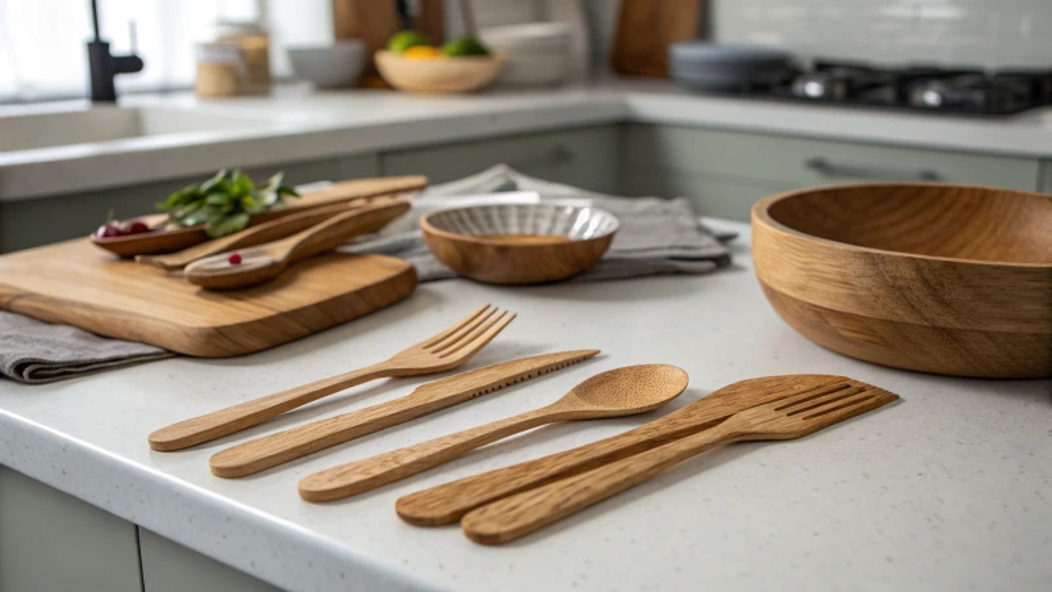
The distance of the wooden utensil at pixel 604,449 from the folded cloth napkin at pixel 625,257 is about 12.8 inches.
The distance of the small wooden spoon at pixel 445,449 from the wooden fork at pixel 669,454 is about 3.6 inches.
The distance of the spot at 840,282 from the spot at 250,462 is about 11.2 inches.
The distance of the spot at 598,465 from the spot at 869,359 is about 7.4 inches.
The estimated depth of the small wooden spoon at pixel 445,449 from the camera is 26.5 inches.
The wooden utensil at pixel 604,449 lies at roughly 26.5 inches from the camera.
